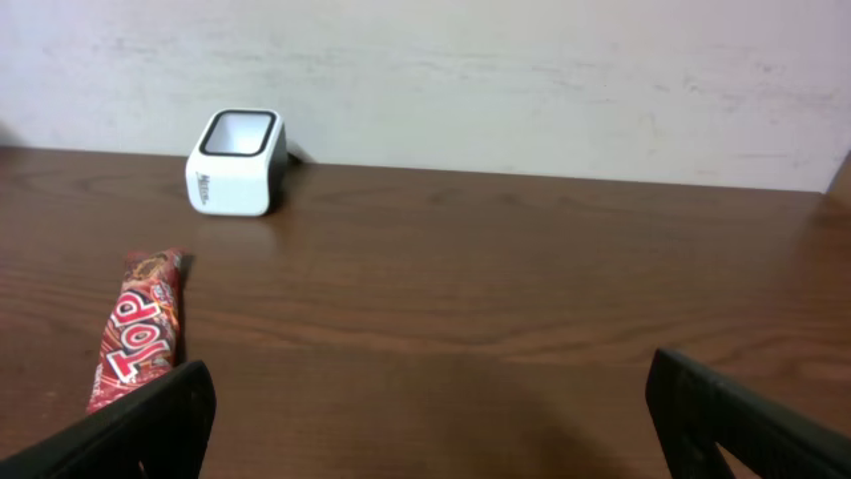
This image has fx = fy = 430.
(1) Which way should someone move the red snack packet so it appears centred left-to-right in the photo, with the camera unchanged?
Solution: right
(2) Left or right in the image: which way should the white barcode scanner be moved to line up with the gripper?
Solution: right
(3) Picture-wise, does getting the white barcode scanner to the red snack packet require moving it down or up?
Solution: down
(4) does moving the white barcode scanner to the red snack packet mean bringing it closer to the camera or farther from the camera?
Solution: closer
